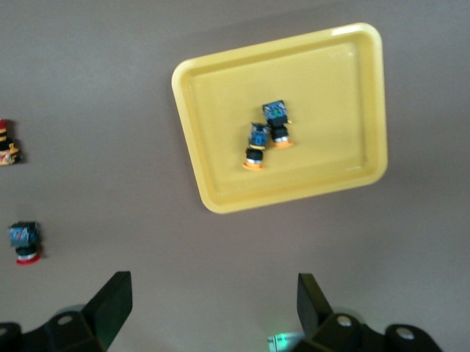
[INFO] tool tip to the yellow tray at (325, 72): 16.6 inches
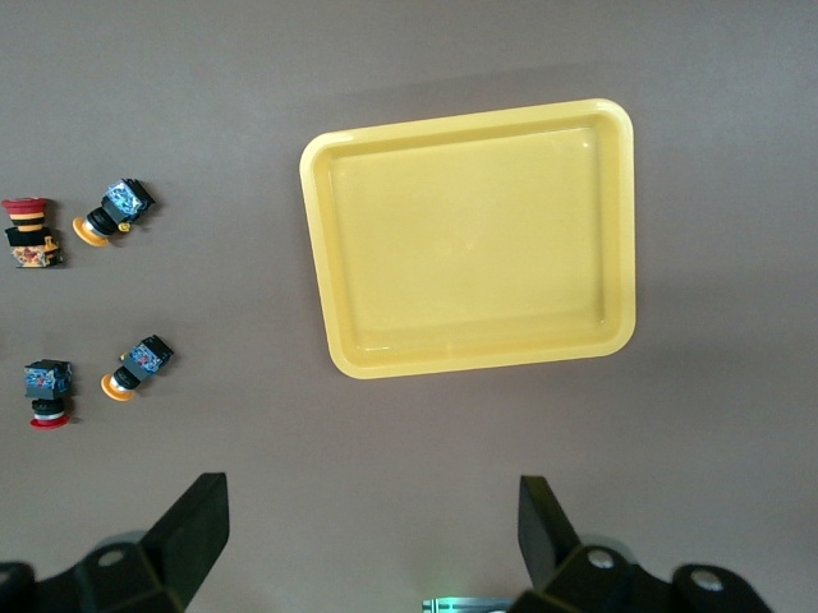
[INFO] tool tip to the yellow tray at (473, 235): 16.0 inches
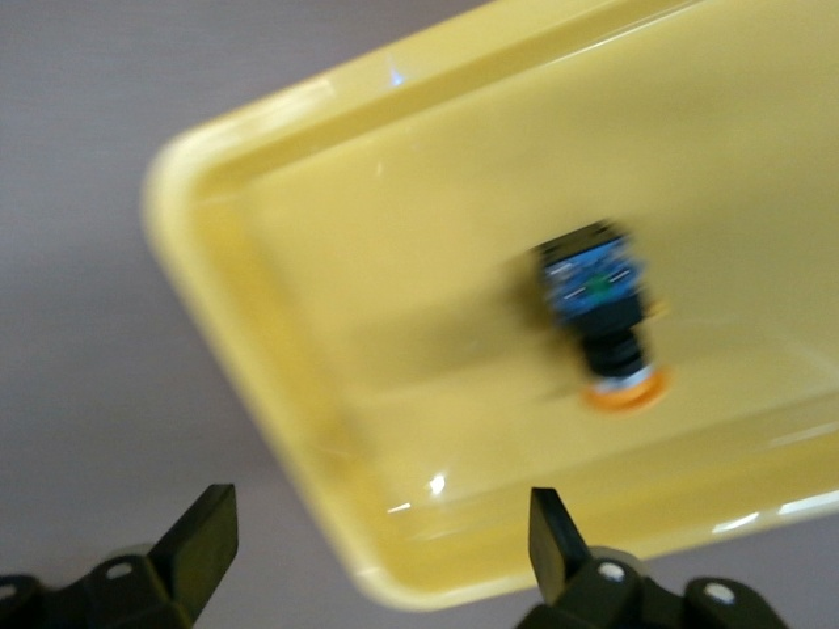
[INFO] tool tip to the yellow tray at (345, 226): 4.5 inches
